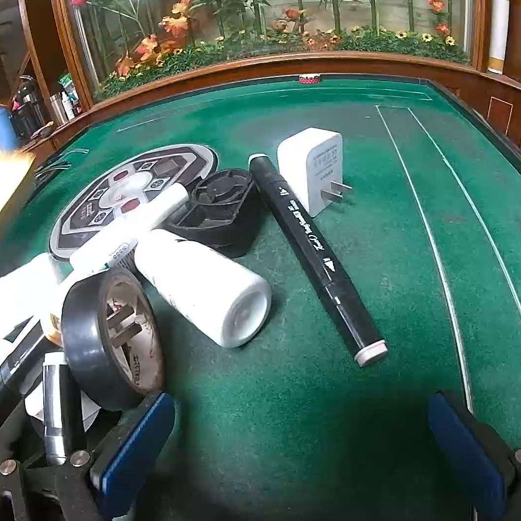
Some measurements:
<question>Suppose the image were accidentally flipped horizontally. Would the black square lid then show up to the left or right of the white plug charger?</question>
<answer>right</answer>
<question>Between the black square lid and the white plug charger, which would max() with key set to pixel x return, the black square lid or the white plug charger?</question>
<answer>the white plug charger</answer>
